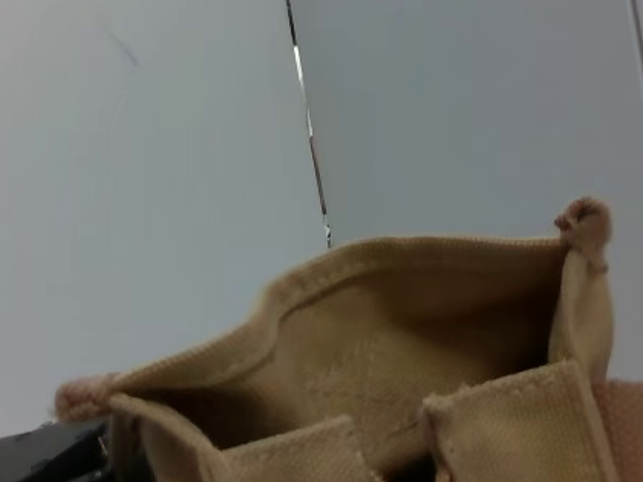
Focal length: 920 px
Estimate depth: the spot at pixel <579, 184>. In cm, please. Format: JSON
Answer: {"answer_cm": 58.3}
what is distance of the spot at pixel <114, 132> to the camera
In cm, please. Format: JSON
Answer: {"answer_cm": 77.2}
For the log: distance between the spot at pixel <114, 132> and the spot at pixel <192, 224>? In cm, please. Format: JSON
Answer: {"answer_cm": 10.4}
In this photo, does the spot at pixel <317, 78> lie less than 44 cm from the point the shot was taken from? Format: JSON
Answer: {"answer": false}
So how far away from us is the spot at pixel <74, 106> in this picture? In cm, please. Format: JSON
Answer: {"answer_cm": 75.6}
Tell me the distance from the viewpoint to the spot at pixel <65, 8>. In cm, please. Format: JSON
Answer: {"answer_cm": 75.2}
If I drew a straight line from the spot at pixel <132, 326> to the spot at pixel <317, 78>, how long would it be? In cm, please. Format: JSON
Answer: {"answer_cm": 27.1}
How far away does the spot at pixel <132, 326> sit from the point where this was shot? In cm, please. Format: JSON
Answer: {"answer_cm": 78.2}
